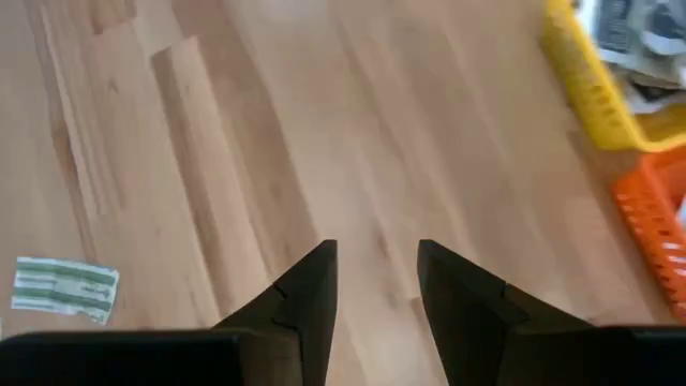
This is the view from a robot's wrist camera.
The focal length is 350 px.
If this image were displayed mirrored, would the part of the orange tray seen at [649, 189] show up on the right or left half?
Options: right | left
left

If this photo were flipped top to bottom, which half would the yellow tray seen at [620, 130] appear in, right or left?
Options: left | right
right

